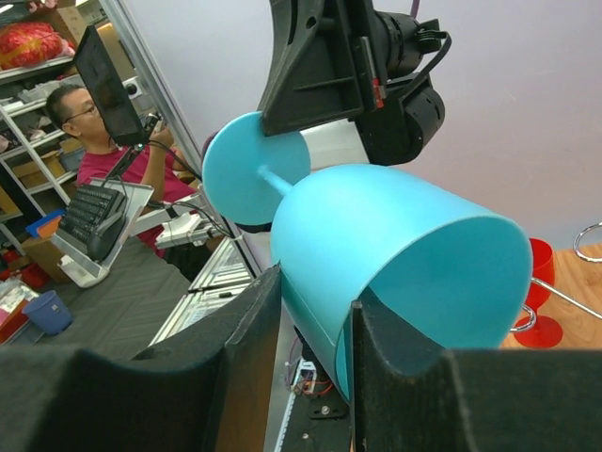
[request] what depth is the spot at pixel (307,273) at
[reply] 13 centimeters.
[request] what depth is the spot at pixel (379,235) at
[reply] 12 centimeters.
[request] what depth is the spot at pixel (593,181) at
[reply] 75 centimeters.
[request] what depth is the spot at pixel (86,316) at
[reply] 341 centimeters.
[request] what depth is the spot at pixel (256,254) at
[reply] 105 centimeters.
[request] what depth is the spot at pixel (138,30) at
[reply] 82 centimeters.
[request] What distance is the spot at pixel (48,215) from the camera at?
[reply] 416 centimeters.
